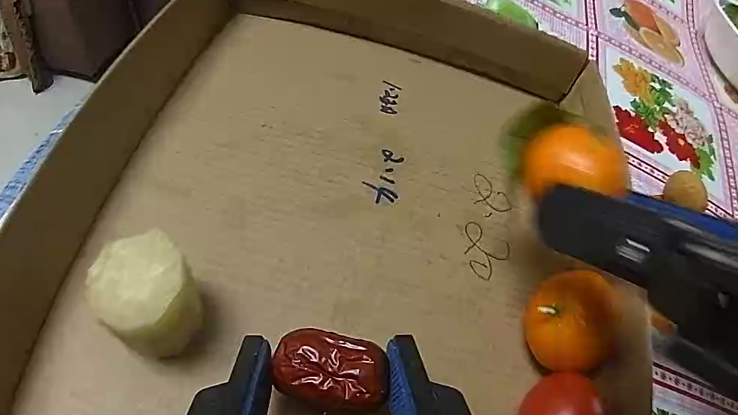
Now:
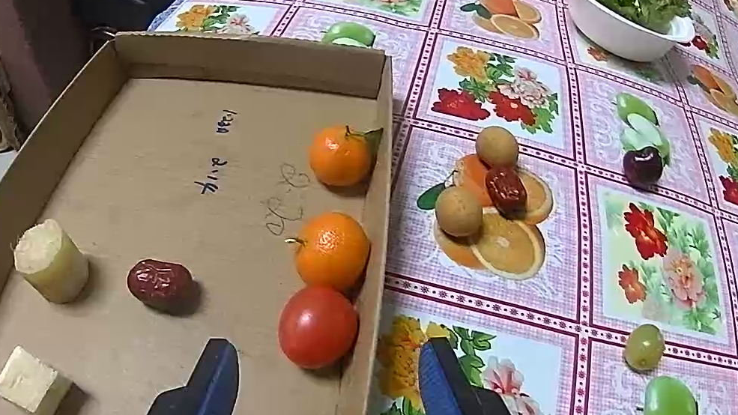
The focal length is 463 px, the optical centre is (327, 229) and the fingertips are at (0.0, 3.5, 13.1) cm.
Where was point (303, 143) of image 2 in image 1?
[496, 149]
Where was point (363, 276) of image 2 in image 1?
[610, 357]
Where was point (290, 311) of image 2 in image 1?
[539, 405]
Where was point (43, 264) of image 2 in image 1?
[150, 311]
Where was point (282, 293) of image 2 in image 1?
[499, 367]
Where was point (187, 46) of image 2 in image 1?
out of view
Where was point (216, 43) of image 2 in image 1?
out of view
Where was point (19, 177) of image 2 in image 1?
[82, 138]
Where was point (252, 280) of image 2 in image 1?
[461, 347]
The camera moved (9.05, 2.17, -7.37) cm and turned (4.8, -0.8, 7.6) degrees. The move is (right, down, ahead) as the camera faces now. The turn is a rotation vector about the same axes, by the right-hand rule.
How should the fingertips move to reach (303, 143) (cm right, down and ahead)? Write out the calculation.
In image 1: (496, 149)
Lens distortion: small
With the camera's turn undone = (496, 149) rotated by (-4.8, 0.8, -7.6) degrees = (492, 166)
Disparity in x = 492 - 303 = 189 px
Pixels from centre = 492 - 327 = 165 px
Depth = (focal length * move right - pixels from centre * move ahead) / disparity = (463 * 9.05 - 165 * (-7.37)) / 189 = (4190.15 - (-1216.05)) / 189 = 5406.2 / 189 = 28.6 cm
Right of the camera = (x - centre x) * depth / focal length = (303 - 327) * 28.6 / 463 = -1.5 cm
Down from the camera = (y - centre y) * depth / focal length = (143 - 229) * 28.6 / 463 = -5.3 cm
Offset = (right, down, depth) - fingertips = (-1.5, -5.3, 28.6) - (0.0, 3.5, 13.1) = (-1.5, -8.8, 15.5) cm
Is that point where the fingertips would close? no
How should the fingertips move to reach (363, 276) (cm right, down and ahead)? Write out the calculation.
In image 1: (610, 357)
Lens distortion: too large to triangulate
Depth ≈ 20.8 cm
Right of the camera = (x - centre x) * depth / focal length = (363 - 327) * 20.8 / 463 = 1.6 cm
Down from the camera = (y - centre y) * depth / focal length = (276 - 229) * 20.8 / 463 = 2.1 cm
Offset = (right, down, depth) - fingertips = (1.6, 2.1, 20.8) - (0.0, 3.5, 13.1) = (1.6, -1.4, 7.7) cm
Is that point where the fingertips would close? no
